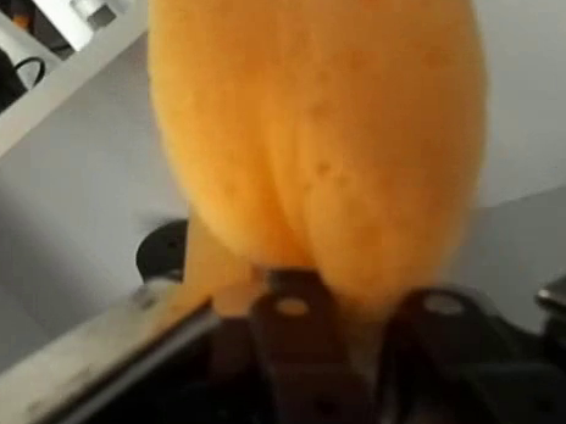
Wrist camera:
how far away is point x=148, y=232 from the camera in this shot
Measure in centimeters. Number only. 39.6
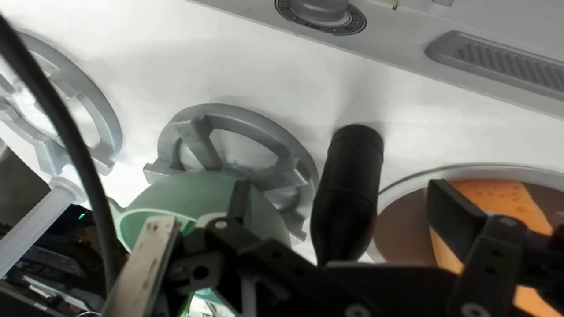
how far away is point x=300, y=67 from the camera in this shot
Measure in centimeters. Number only. 18.1
